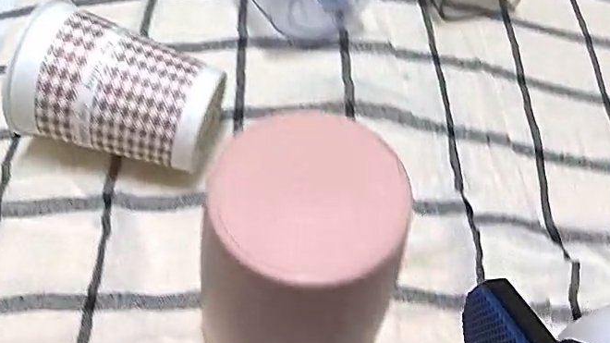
Reading the objects left to right like words in a sentence, does the pink cup at x=309, y=194 come before or after the houndstooth paper cup at x=83, y=81?
after

Pushing a blind up over this picture from the bottom, which disappears first: the houndstooth paper cup at x=83, y=81 or the pink cup at x=309, y=194?
the pink cup

If someone behind the camera can't find the pink cup at x=309, y=194, should I say check to the right or left of the houndstooth paper cup at x=83, y=81?
right

In a depth map where nearer surfaces are rendered brighter, which of the houndstooth paper cup at x=83, y=81 or the pink cup at x=309, y=194 would appear darker?
the houndstooth paper cup

